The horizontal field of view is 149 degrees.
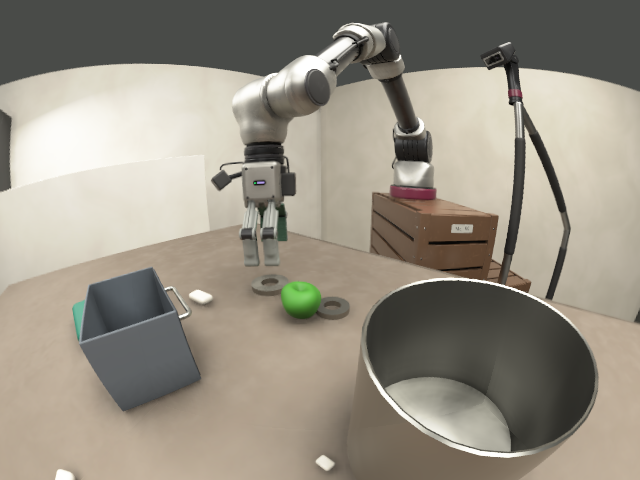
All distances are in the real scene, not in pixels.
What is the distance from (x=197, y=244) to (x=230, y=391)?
1.859 ft

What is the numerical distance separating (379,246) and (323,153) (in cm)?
170.1

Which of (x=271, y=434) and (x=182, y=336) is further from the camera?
(x=182, y=336)

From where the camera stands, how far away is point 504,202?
131.6 centimetres

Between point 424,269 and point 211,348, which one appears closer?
point 211,348

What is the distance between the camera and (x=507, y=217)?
1321mm

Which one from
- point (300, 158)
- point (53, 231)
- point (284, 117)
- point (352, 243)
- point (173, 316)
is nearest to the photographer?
point (173, 316)

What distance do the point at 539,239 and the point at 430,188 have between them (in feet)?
3.935

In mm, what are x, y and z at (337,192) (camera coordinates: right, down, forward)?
(172, -467, 2342)

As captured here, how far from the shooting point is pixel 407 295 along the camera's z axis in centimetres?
16.8

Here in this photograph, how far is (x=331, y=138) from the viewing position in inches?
88.03

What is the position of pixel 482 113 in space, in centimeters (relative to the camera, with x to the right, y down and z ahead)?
(113.7, -88.5, 125.9)

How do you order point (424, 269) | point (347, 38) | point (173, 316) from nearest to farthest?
point (173, 316) < point (347, 38) < point (424, 269)

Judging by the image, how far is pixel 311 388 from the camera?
21.0cm

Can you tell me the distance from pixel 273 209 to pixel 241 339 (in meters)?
0.184

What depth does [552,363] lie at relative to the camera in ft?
0.321

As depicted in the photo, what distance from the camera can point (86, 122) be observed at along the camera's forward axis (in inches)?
33.32

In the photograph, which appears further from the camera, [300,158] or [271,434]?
[300,158]

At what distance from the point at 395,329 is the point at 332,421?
4.02 inches

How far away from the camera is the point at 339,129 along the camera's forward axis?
2145mm

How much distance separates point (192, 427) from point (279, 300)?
246 millimetres

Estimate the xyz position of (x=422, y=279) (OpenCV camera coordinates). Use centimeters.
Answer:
(20.1, 7.8, 44.1)

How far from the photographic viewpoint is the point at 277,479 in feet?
0.374
